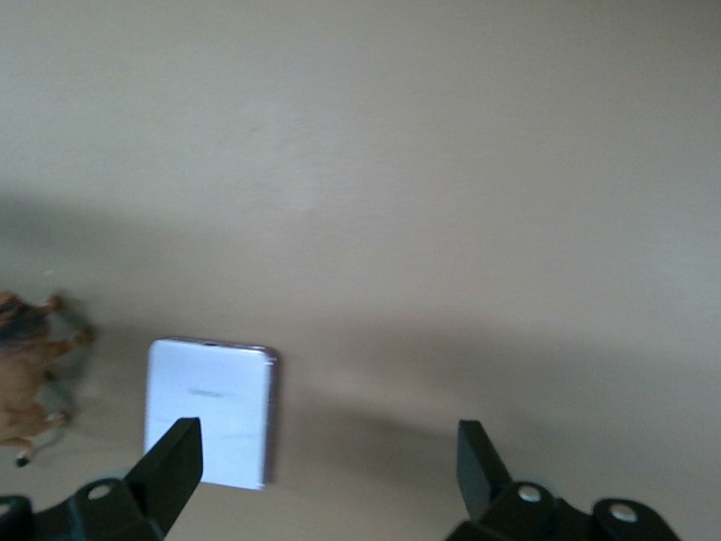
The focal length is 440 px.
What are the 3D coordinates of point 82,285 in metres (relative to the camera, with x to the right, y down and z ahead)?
(-0.178, 0.009, 0.275)

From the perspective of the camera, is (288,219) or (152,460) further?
(288,219)

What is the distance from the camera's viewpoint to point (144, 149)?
0.268 metres

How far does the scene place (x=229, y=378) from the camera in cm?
25.4

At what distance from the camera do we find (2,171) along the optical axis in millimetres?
275

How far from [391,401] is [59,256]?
22.9cm

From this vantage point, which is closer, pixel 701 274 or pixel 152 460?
pixel 152 460

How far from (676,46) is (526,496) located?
27.0 centimetres

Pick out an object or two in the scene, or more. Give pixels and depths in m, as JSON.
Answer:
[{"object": "phone", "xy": [211, 413], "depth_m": 0.255}]

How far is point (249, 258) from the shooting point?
0.875ft

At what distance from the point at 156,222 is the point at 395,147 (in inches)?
6.09

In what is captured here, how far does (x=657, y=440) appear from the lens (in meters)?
0.256

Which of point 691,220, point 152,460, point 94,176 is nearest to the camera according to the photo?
point 152,460

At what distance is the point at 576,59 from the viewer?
0.818 ft

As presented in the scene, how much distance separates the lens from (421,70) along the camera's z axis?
0.837ft

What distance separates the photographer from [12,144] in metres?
0.274

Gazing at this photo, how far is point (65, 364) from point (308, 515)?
0.599 ft

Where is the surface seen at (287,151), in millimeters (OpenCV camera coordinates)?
(-46, -73, 262)
